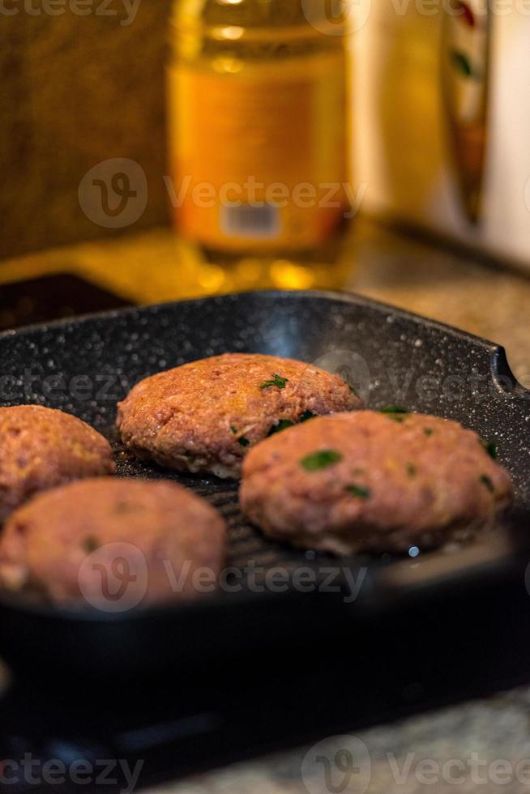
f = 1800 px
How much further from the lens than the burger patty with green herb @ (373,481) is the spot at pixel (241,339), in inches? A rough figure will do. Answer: Close to 8 inches.
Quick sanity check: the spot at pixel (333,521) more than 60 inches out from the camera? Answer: no
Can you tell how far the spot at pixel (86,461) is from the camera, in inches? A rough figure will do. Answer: The spot at pixel (86,461) sits about 28 inches away.
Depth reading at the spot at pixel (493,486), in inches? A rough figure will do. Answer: It's roughly 27 inches from the lens.
